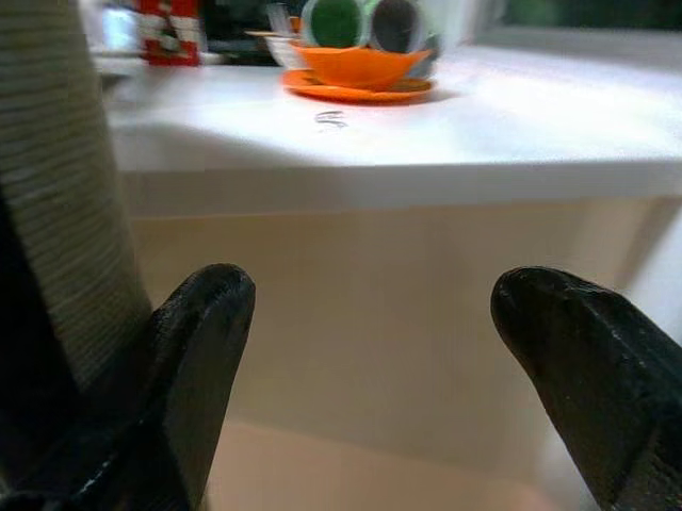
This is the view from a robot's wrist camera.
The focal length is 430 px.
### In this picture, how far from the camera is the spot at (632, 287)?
38.7 cm

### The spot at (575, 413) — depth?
7.5 cm

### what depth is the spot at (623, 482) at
6.4 cm

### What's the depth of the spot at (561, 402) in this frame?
7.9 cm

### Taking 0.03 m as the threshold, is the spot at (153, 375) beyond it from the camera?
yes

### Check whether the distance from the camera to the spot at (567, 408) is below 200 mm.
yes

